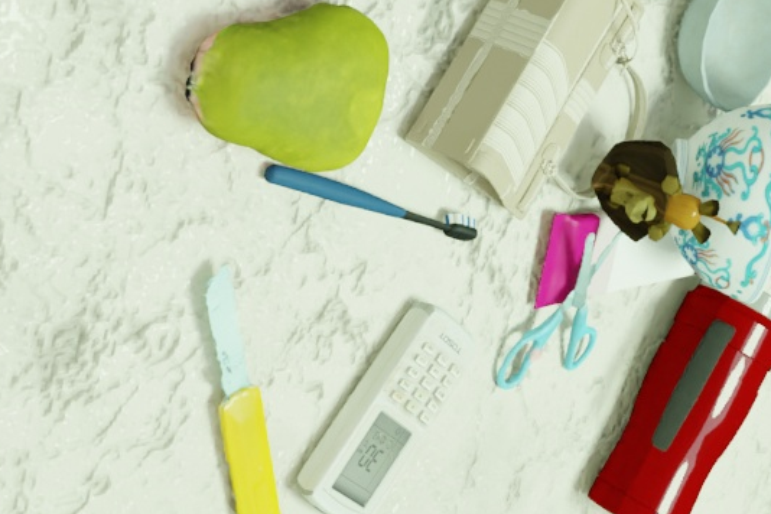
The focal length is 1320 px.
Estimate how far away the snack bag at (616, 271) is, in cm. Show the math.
Edge pixels: (533, 302), (691, 269)
Physical size ≈ 11.8 cm
Size in the image = √((691 - 533)² + (302 - 269)²) = 161 px
Distance from the camera = focal length × physical size / size in the image = 1320 × 11.8 / 161 = 96.7 cm
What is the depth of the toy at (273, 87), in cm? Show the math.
Edge pixels: (183, 85), (386, 85)
Physical size ≈ 10.4 cm
Size in the image = 386 - 183 = 203 px
Distance from the camera = focal length × physical size / size in the image = 1320 × 10.4 / 203 = 67.6 cm
